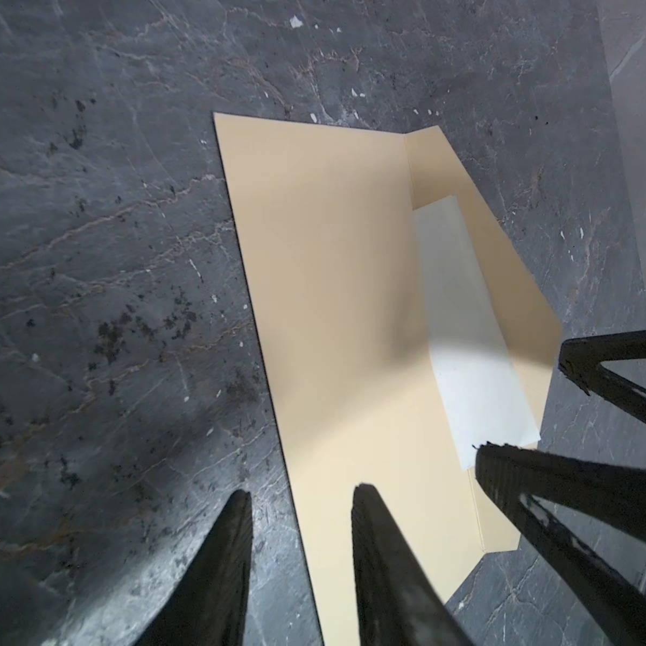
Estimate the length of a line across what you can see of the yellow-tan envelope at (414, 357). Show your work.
Physical span ≈ 22.1 cm
Endpoints: (367, 130), (462, 581)
Span in pixels = √((462 - 367)² + (581 - 130)²) = 461 px
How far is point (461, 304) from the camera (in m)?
0.187
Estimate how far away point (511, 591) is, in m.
0.216
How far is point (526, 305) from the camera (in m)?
0.182
